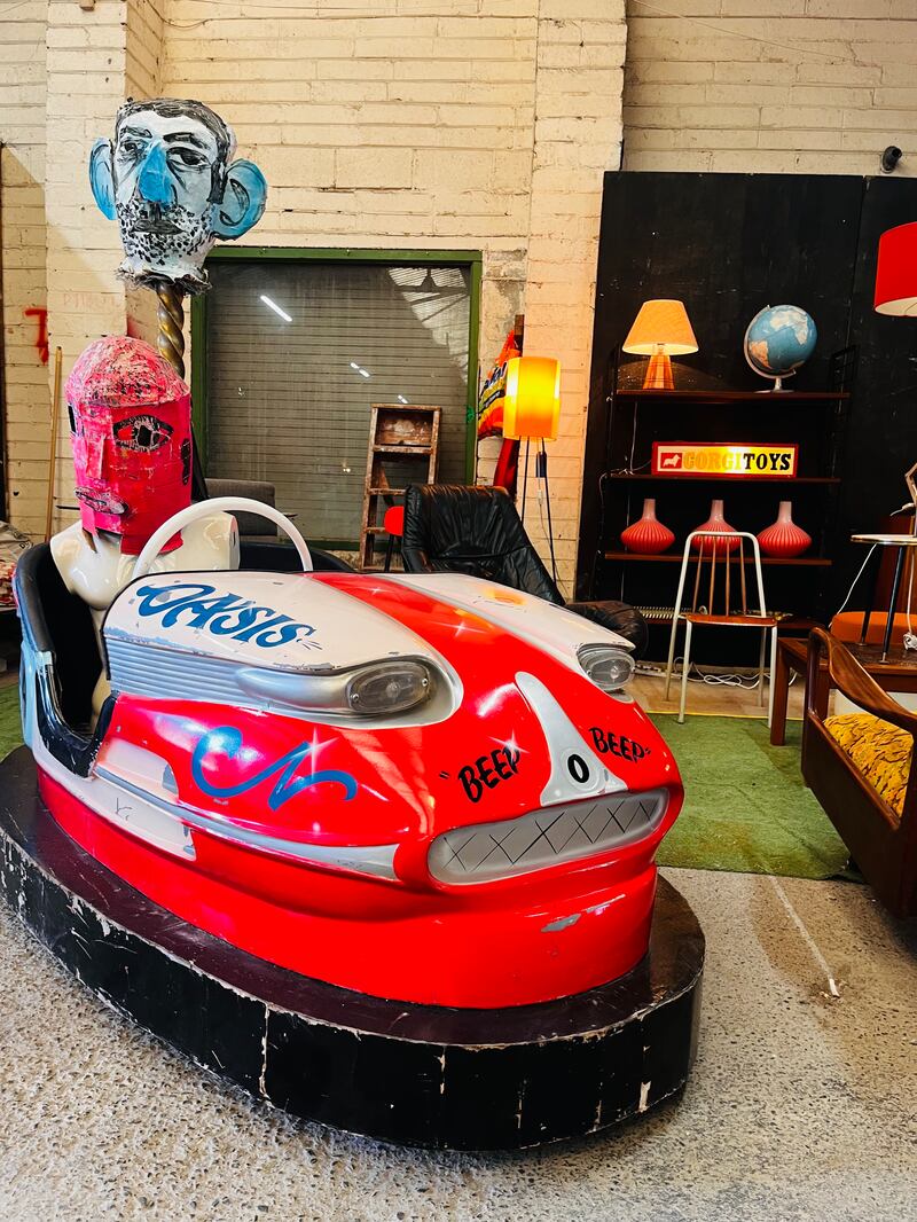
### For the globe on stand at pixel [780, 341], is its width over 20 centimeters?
Yes.

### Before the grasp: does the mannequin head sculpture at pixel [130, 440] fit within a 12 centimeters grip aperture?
No.

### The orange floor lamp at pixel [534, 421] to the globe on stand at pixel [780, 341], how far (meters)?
It comes to 1.108 meters.

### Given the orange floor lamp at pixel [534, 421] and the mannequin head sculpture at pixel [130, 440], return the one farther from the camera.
It's the orange floor lamp.

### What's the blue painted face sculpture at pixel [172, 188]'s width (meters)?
About 0.384 meters.

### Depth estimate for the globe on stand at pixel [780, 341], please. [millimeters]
4545 millimeters from the camera.

